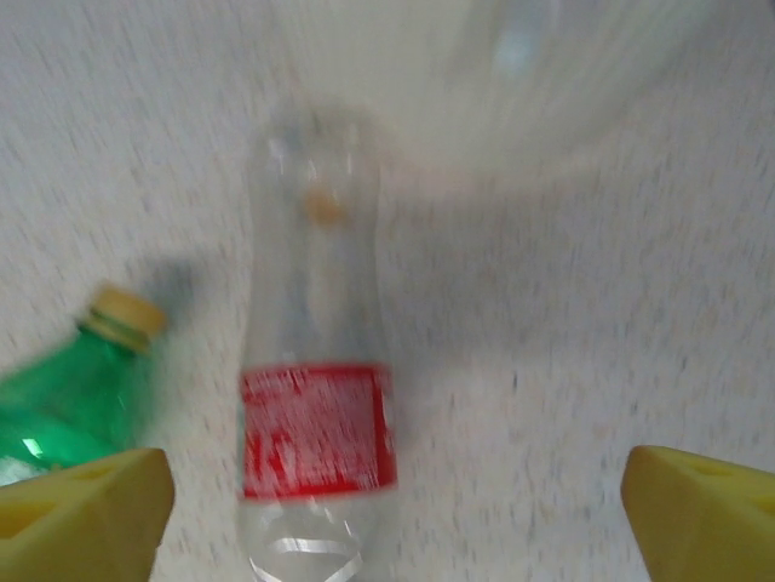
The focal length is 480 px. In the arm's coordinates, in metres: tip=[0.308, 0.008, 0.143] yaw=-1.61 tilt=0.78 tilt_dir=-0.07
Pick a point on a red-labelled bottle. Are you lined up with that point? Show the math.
Red-labelled bottle: pixel (317, 424)
Spot straight below the gripper: (388, 462)
Error right in the picture ≈ -0.024 m
Error up in the picture ≈ 0.012 m
Picture right, in the arm's axes = (cos(yaw), sin(yaw)) = (cos(-1.61), sin(-1.61)) = (-0.039, -0.999)
Picture up, in the arm's axes = (-sin(yaw), cos(yaw)) = (0.999, -0.039)
Move = error right · picture right + error up · picture up = -0.024 · (-0.039, -0.999) + 0.012 · (0.999, -0.039) = (0.013, 0.024) m
Goal = tip + move = (0.308, 0.008) + (0.013, 0.024) = (0.321, 0.032) m
Length of the move = √(0.013² + 0.024²) = 0.027 m
Lined up (within 0.02 m)? 0.027 ≥ 0.02, so no
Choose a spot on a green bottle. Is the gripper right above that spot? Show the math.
Green bottle: pixel (61, 406)
Spot straight below the gripper: (388, 462)
Error right in the picture ≈ -0.124 m
Error up in the picture ≈ 0.019 m
Picture right, in the arm's axes = (cos(yaw), sin(yaw)) = (cos(-1.61), sin(-1.61)) = (-0.039, -0.999)
Picture up, in the arm's axes = (-sin(yaw), cos(yaw)) = (0.999, -0.039)
Move = error right · picture right + error up · picture up = -0.124 · (-0.039, -0.999) + 0.019 · (0.999, -0.039) = (0.024, 0.123) m
Goal = tip + move = (0.308, 0.008) + (0.024, 0.123) = (0.332, 0.131) m
Length of the move = √(0.024² + 0.123²) = 0.125 m
Lined up (within 0.02 m)? 0.125 ≥ 0.02, so no
